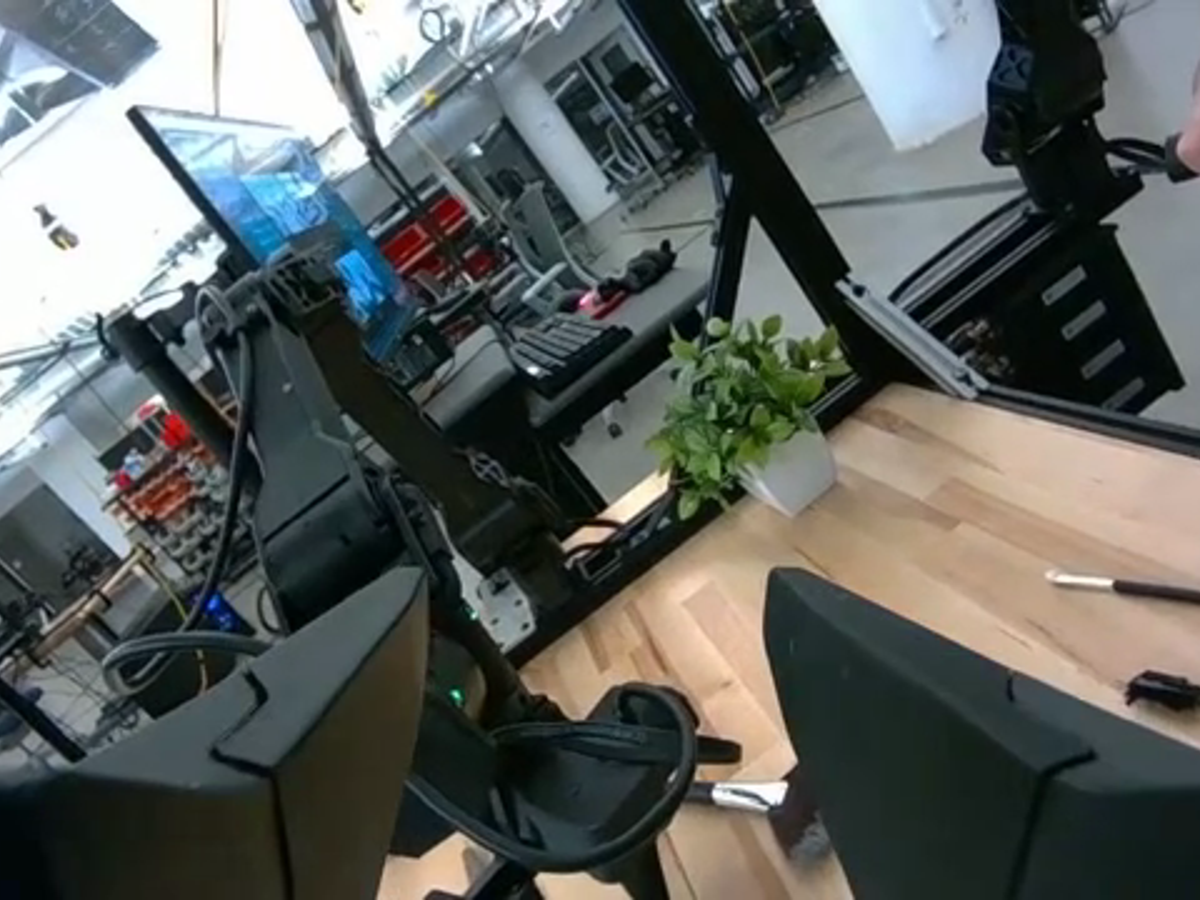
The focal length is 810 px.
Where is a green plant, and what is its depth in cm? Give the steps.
Position in the image: (751, 378)
Edge pixels: (650, 440), (842, 355)
Apparent span = sqrt((842 - 650)^2 + (440 - 355)^2) = 210 px
True span ≈ 15.8 cm
Depth = focal length * true span / apparent span = 810 * 15.8 / 210 = 60.9 cm
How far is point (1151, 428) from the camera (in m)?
0.479
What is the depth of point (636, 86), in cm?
485.0
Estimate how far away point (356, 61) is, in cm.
450.5
